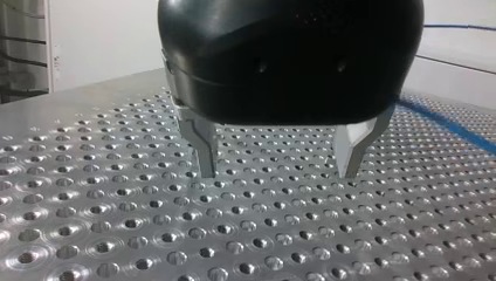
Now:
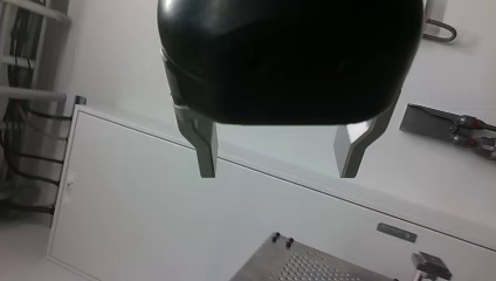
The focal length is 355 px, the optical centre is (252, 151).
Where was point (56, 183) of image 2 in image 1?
[46, 65]
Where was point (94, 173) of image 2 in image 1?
[77, 43]
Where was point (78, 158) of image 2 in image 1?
[59, 29]
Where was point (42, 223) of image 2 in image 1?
hidden
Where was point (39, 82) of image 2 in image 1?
out of view
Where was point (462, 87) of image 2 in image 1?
out of view
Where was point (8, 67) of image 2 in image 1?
out of view
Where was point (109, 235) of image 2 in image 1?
hidden
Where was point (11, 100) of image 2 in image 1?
out of view
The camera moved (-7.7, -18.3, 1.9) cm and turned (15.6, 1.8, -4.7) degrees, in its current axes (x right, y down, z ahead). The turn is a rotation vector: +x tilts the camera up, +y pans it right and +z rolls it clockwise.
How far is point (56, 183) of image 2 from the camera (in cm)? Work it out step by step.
Same point in image 1: (46, 65)
Lens distortion: small
With the camera's turn undone = (46, 65) rotated by (-15.6, -1.8, 4.7) degrees = (42, 146)
Shift in y = 146 − 183 = -37 px
Pixels from centre = 146 − 151 = -5 px
Depth = (focal length × move down − pixels from centre × move ahead) / shift = (355 × (-18.3) − (-5) × 1.9) / (-37) = (-6496.5 − (-9.5)) / (-37) = -6487 / (-37) = 175.3 cm
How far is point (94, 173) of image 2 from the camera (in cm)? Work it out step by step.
Same point in image 1: (77, 43)
Lens distortion: small
With the camera's turn undone = (77, 43) rotated by (-15.6, -1.8, 4.7) degrees = (77, 128)
Shift in y = 128 − 173 = -45 px
Pixels from centre = 128 − 151 = -23 px
Depth = (focal length × move down − pixels from centre × move ahead) / shift = (355 × (-18.3) − (-23) × 1.9) / (-45) = (-6496.5 − (-43.7)) / (-45) = -6452.8 / (-45) = 143.4 cm
